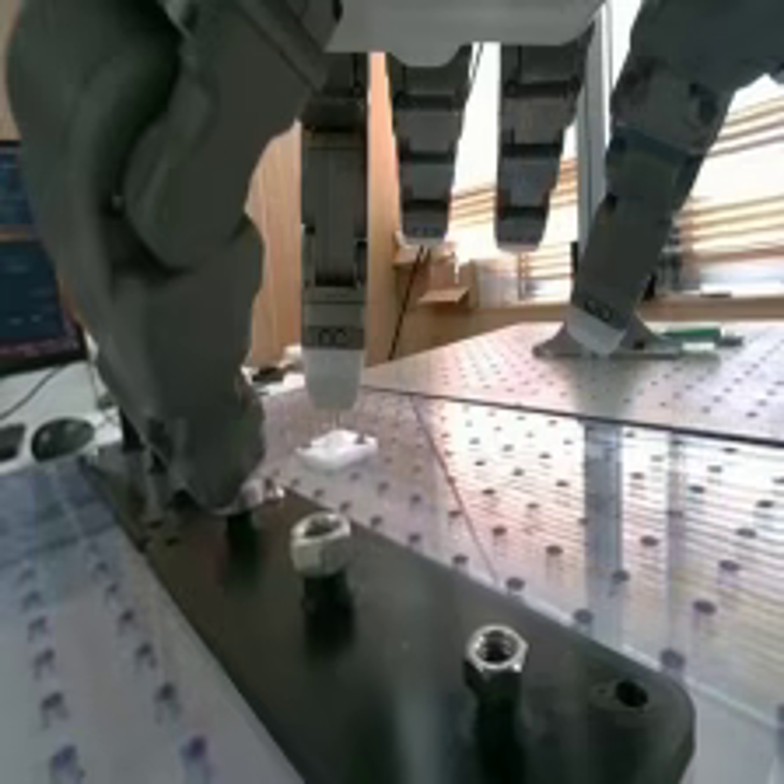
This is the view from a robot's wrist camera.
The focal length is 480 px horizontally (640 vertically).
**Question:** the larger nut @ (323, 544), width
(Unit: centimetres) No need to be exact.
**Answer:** about 2 centimeters

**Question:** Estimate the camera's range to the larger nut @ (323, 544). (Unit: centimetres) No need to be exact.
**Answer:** about 15 centimeters

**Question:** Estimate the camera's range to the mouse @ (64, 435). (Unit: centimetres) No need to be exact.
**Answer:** about 66 centimeters

